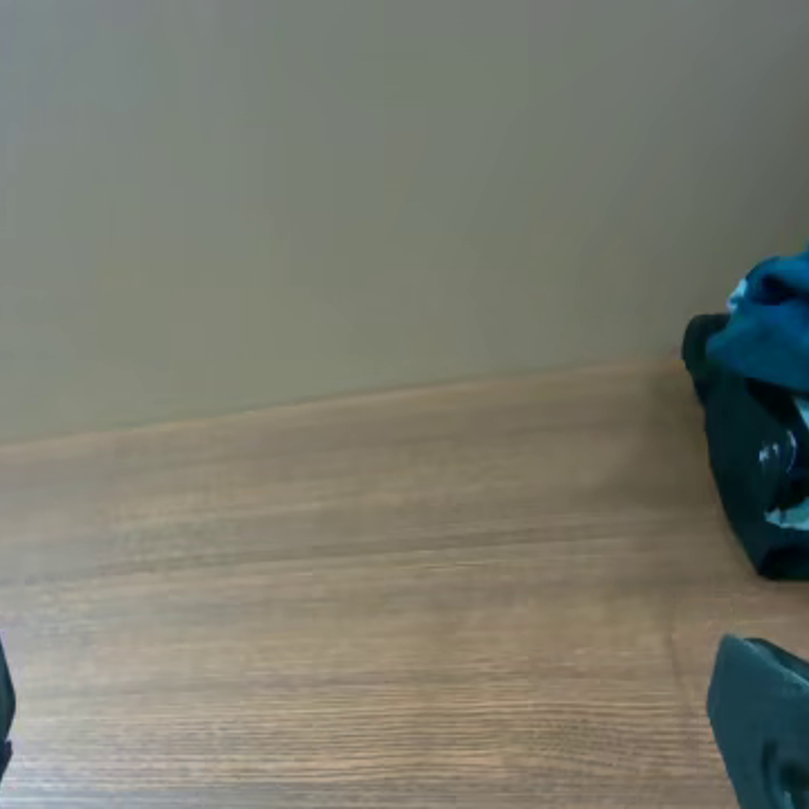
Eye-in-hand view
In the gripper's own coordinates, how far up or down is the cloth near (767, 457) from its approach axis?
down 4.4 inches
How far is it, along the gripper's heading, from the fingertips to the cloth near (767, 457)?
about 10.2 inches
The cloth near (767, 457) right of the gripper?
yep
